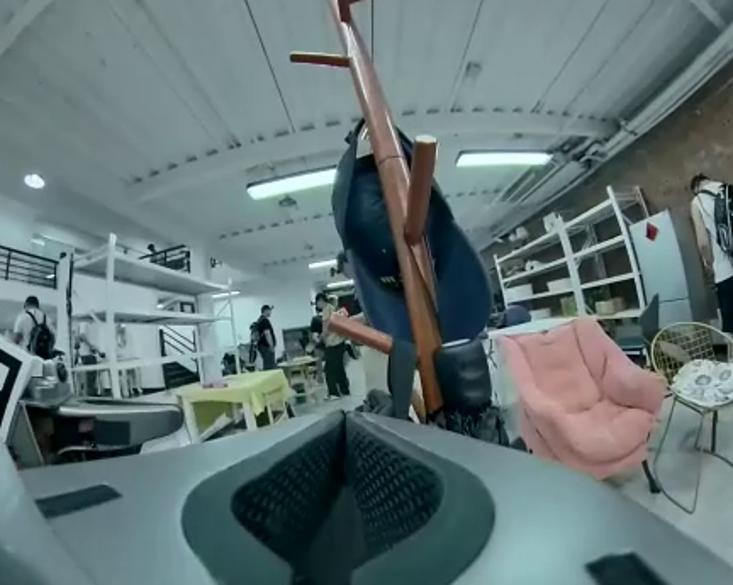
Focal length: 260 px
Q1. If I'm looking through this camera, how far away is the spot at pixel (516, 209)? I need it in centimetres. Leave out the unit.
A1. 445.1

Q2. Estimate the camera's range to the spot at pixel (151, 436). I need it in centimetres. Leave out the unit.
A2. 14.3

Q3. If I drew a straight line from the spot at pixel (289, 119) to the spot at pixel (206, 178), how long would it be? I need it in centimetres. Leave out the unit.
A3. 103.4

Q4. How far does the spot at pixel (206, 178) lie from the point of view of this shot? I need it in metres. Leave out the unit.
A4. 2.179

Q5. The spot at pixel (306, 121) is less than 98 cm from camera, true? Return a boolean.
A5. false

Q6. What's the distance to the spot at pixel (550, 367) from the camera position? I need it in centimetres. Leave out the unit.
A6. 129.2

